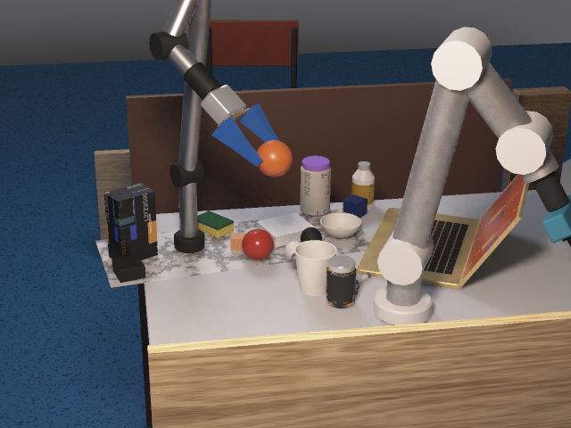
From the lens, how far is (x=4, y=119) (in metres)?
5.795

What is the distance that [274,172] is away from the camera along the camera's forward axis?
199.3 cm

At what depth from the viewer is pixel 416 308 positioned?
2094 millimetres

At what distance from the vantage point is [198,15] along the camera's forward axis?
208.5 centimetres

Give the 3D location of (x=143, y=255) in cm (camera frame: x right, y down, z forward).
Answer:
(-32.6, 9.5, 234.5)

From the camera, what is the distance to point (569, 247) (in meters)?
2.424

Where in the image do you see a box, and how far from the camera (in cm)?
(285, 228), 243.8 cm

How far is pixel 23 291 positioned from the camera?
405.0 centimetres

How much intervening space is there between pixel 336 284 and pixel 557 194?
490 millimetres

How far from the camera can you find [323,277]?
2184 mm

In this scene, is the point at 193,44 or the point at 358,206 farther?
the point at 358,206

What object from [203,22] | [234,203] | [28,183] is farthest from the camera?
[28,183]

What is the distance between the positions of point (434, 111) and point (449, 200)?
0.779 m

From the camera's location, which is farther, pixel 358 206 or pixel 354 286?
pixel 358 206

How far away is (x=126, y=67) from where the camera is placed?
670.0 cm

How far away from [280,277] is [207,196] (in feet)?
2.433

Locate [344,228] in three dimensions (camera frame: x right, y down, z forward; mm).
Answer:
(145, 36, 2495)

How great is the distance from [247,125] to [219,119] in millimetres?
78
